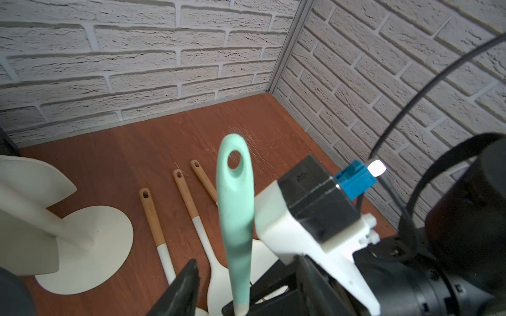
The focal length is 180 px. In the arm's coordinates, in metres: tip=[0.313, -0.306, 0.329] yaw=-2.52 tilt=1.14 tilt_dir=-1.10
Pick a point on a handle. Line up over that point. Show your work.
Handle: pixel (178, 172)
Where the gripper would land: (244, 266)
Error right in the image ≈ -0.088 m
Error up in the image ≈ 0.229 m
Image right, in the arm's axes = (cos(yaw), sin(yaw)) = (cos(-2.52), sin(-2.52)) = (-0.813, -0.582)
Image up, in the arm's axes = (-sin(yaw), cos(yaw)) = (0.582, -0.813)
Move = error right × image right + error up × image up = -0.088 × (-0.813, -0.582) + 0.229 × (0.582, -0.813) = (0.205, -0.135) m
Goal = tip + move = (0.313, -0.306) + (0.205, -0.135) = (0.518, -0.441) m
Length of the move = √(0.205² + (-0.135)²) = 0.245 m
Lined up to begin with (within 0.02 m)? 0.245 ≥ 0.02, so no
